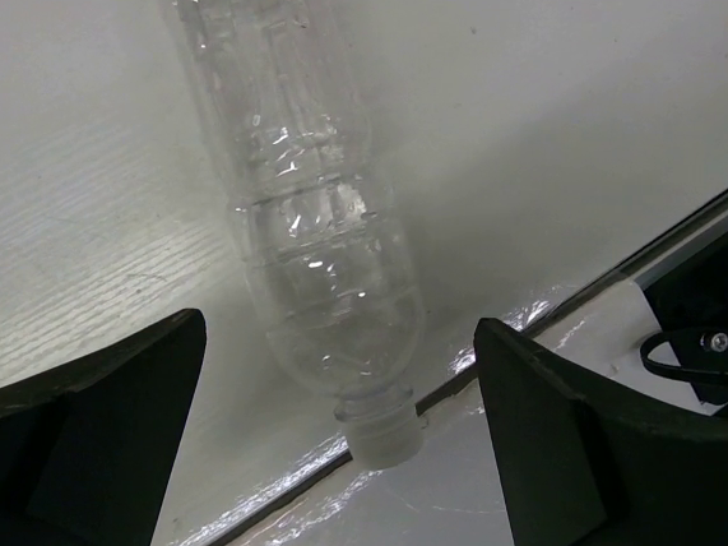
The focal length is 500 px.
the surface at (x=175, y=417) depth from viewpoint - 13 cm
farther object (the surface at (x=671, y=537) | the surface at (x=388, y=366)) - the surface at (x=388, y=366)
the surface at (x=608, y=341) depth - 25 cm
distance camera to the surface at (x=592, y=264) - 25 cm
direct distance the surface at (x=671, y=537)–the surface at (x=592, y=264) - 21 cm
